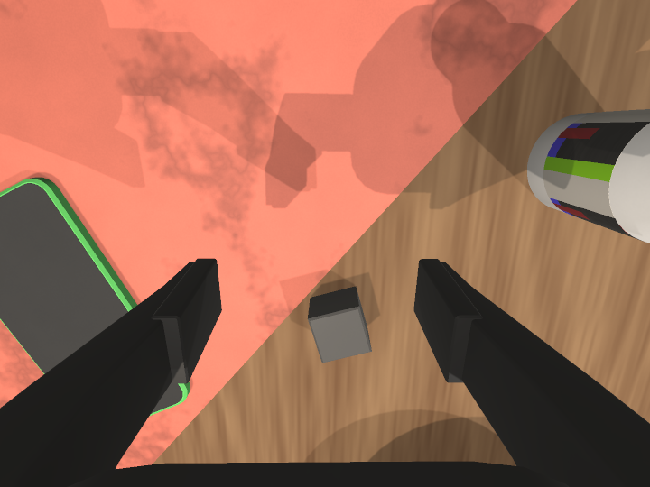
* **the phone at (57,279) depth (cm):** 19
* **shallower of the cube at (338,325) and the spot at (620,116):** spot at (620,116)
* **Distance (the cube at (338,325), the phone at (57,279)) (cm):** 15
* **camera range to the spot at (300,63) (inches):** 7
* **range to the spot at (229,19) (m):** 0.16
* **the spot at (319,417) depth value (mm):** 230
